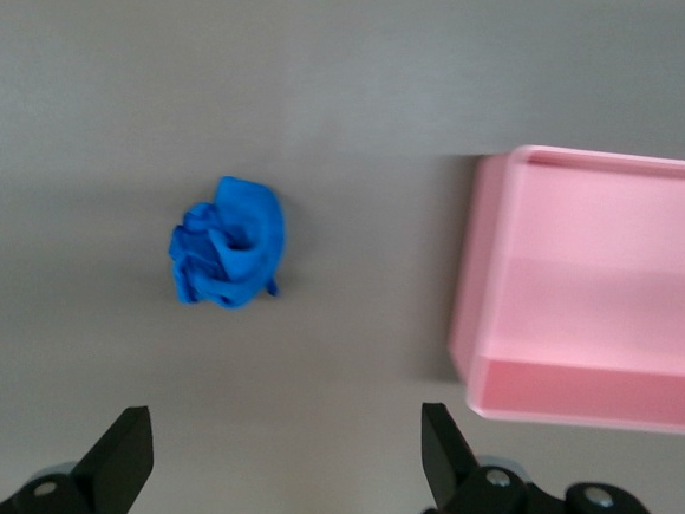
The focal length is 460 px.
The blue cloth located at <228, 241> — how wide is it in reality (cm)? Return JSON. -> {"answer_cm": 11.1}
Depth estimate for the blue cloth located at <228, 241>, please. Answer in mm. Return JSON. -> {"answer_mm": 431}
